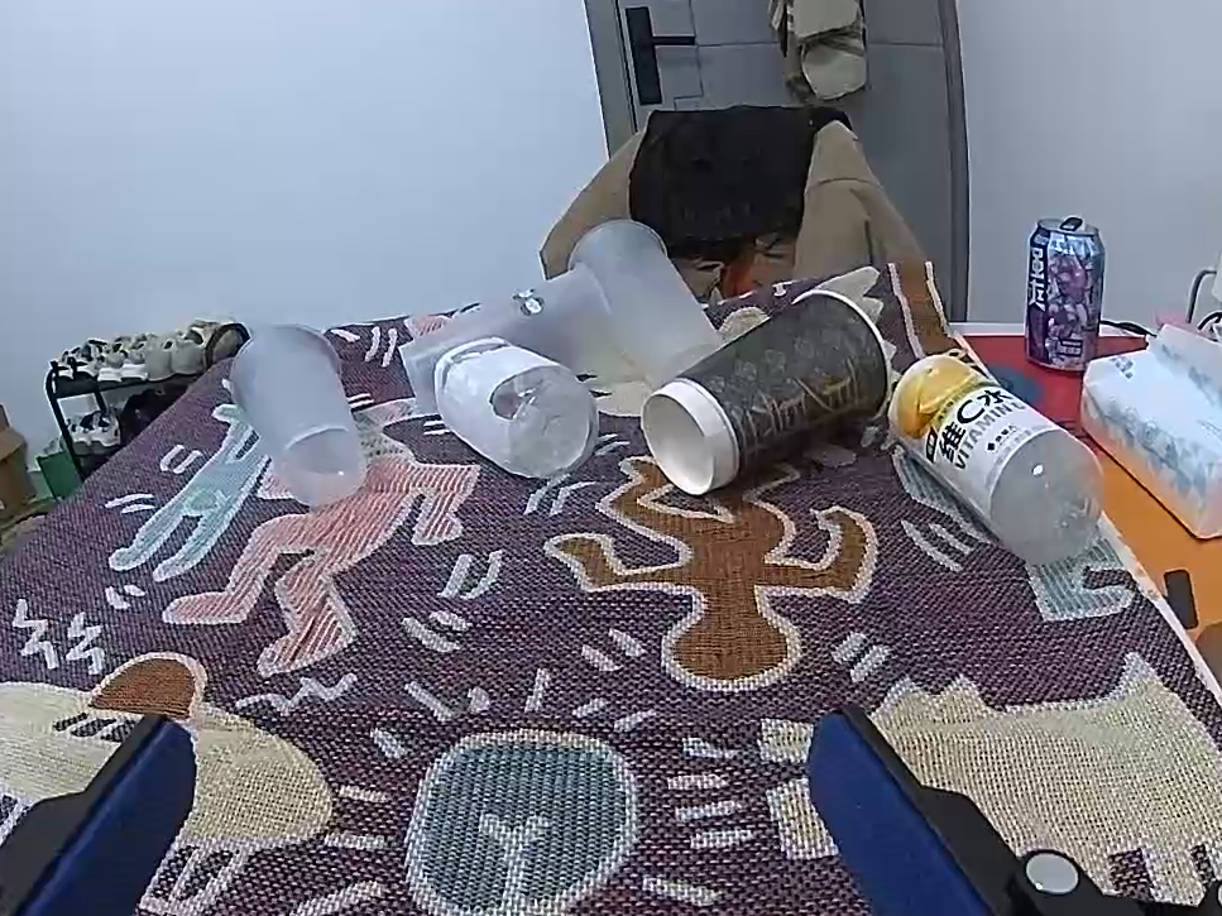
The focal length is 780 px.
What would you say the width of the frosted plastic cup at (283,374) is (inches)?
Around 2.4 inches, I'd say.

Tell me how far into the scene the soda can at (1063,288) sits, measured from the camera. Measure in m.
Maybe 0.456 metres.

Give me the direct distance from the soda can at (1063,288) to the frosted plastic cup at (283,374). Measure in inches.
About 22.9 inches.

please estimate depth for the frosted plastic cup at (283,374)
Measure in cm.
Looks like 52.0 centimetres.

